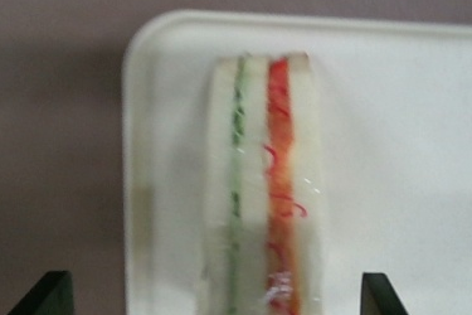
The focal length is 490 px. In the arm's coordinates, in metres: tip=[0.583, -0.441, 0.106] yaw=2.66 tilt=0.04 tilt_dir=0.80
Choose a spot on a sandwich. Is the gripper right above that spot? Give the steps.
Sandwich: pixel (264, 229)
Where the gripper would land: (228, 234)
Offset right in the image ≈ 0.015 m
Offset up in the image ≈ 0.001 m
Image right, in the arm's axes = (cos(yaw), sin(yaw)) = (cos(2.66), sin(2.66)) = (-0.886, 0.463)
Image up, in the arm's axes = (-sin(yaw), cos(yaw)) = (-0.463, -0.886)
Move = offset right * image right + offset up * image up = 0.015 * (-0.886, 0.463) + 0.001 * (-0.463, -0.886) = (-0.014, 0.006) m
New position = tip + move = (0.583, -0.441) + (-0.014, 0.006) = (0.569, -0.435) m
Distance to move = sqrt((-0.014)^2 + 0.006^2) = 0.015 m
Lined up (within 0.02 m)? 0.015 < 0.02, so yes
